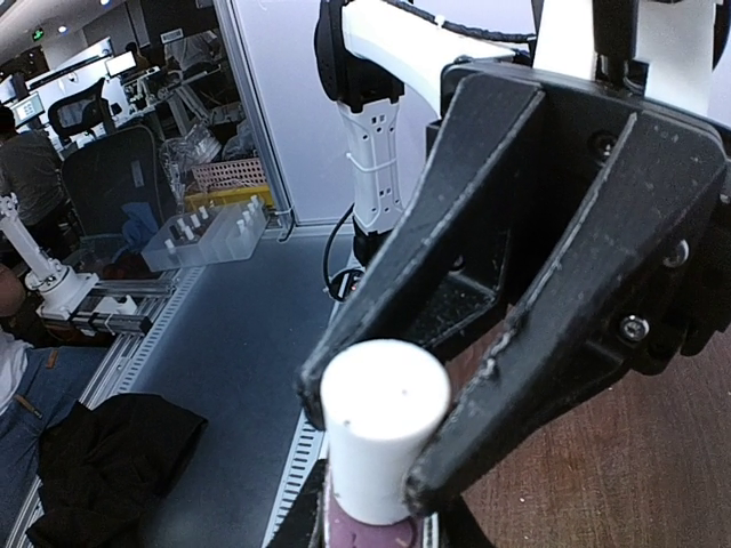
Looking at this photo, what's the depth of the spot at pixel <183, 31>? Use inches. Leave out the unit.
25.1
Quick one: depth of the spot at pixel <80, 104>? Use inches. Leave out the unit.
40.2
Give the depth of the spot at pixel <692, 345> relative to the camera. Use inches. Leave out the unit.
3.2
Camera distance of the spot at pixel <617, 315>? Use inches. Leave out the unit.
3.0
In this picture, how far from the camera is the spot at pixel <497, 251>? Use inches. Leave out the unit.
3.5
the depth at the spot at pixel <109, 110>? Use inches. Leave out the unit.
44.7
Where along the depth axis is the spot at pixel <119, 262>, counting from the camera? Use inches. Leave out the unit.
41.0
